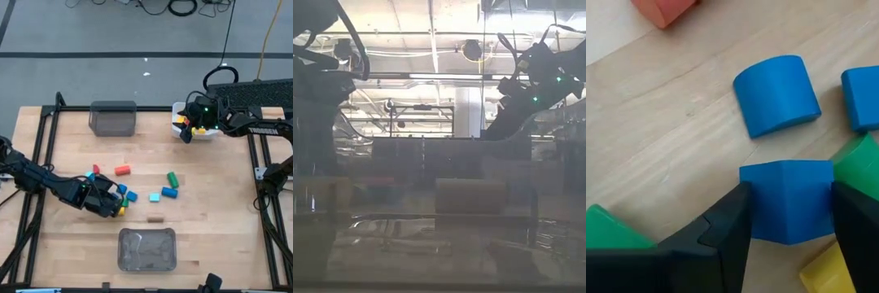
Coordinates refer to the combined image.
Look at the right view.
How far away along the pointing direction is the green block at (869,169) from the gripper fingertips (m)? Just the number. 0.010
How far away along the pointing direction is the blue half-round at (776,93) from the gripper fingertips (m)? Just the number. 0.014
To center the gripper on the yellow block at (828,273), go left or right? right
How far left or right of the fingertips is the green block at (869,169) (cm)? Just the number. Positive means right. +3.6
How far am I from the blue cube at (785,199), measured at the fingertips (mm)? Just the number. 18
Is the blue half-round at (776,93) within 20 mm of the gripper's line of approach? Nope
